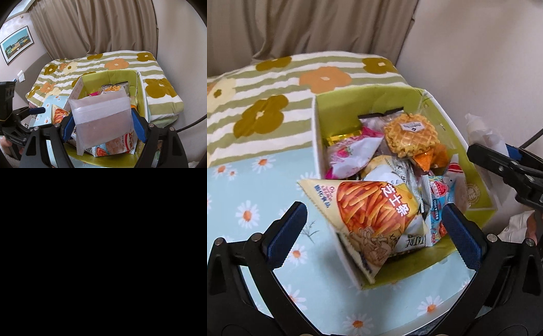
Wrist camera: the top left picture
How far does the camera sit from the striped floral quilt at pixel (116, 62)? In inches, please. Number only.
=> 34.3
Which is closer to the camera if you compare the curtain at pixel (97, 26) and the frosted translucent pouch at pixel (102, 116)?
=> frosted translucent pouch
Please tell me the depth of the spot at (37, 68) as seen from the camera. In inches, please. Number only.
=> 42.2
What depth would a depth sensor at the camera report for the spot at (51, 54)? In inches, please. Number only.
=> 53.0
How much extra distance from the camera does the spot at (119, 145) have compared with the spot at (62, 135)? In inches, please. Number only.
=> 2.6
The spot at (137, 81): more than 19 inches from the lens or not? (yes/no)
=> no
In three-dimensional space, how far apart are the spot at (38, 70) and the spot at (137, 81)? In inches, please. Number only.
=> 63.0
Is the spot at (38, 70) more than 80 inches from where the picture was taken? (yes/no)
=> no
